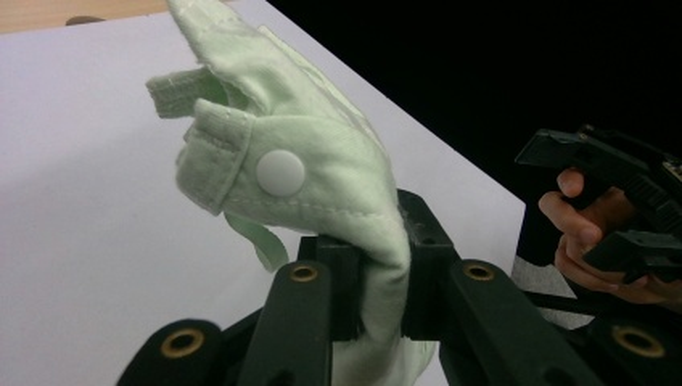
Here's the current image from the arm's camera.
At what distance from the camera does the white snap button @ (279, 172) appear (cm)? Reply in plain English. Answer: The z-distance from the camera to the white snap button @ (279, 172) is 7.8 cm.
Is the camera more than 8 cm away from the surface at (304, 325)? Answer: no
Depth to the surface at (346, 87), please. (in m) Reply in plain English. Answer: From the lens, the surface at (346, 87) is about 0.483 m away.
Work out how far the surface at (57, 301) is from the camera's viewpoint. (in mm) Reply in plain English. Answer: Looking through the camera, the surface at (57, 301) is about 203 mm away.
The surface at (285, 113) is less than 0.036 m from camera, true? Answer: no
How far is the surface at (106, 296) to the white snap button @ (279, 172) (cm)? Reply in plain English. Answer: The direct distance between the surface at (106, 296) and the white snap button @ (279, 172) works out to 20.2 cm.
